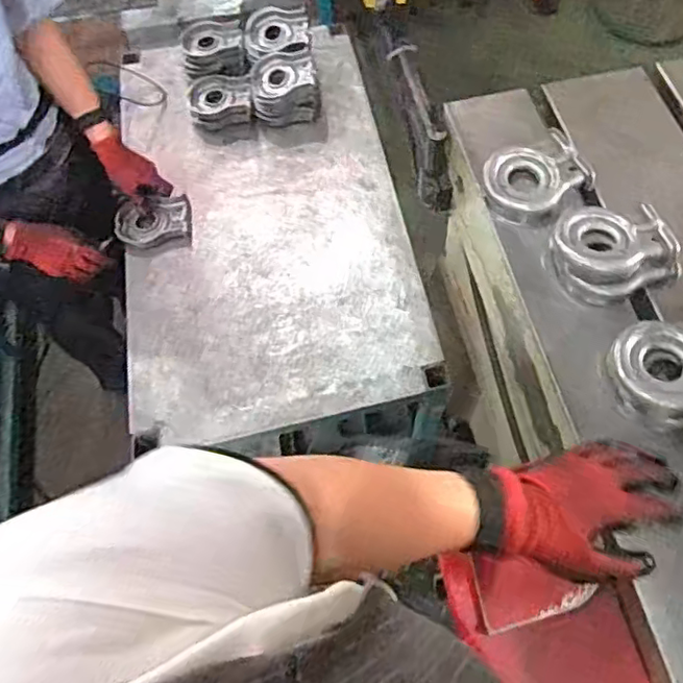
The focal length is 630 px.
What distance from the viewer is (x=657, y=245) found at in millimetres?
643

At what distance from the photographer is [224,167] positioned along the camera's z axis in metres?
1.228

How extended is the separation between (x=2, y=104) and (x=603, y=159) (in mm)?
902

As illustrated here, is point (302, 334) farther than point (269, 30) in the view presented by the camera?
No

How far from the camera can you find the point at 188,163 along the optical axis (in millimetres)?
1239

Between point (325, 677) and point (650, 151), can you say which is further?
point (650, 151)

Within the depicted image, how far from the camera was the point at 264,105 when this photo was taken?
1.232 meters

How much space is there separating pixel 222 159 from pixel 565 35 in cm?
195.8

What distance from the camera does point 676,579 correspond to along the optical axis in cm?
56.6

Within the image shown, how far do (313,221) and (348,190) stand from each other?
9.9 centimetres

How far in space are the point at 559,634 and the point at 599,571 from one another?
0.425ft

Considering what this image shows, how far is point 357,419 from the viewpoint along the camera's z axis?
3.461 ft

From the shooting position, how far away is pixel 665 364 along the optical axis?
61.4 cm

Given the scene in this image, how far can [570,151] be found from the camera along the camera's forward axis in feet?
2.335

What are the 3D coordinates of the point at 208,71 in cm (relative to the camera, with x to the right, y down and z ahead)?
(-27.0, -55.9, 125.8)

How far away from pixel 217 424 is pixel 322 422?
0.163m

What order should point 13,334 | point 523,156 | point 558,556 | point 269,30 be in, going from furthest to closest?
1. point 13,334
2. point 269,30
3. point 523,156
4. point 558,556

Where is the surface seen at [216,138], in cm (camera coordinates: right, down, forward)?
(-25.0, -42.0, 126.7)

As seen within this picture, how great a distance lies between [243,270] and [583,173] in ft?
2.077

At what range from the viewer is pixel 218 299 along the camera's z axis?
1.109 metres

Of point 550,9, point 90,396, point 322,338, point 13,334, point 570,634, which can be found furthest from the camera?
point 550,9

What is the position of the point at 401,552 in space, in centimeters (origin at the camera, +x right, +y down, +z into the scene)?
(4.5, 14.1, 45.4)

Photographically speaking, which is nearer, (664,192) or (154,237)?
(664,192)
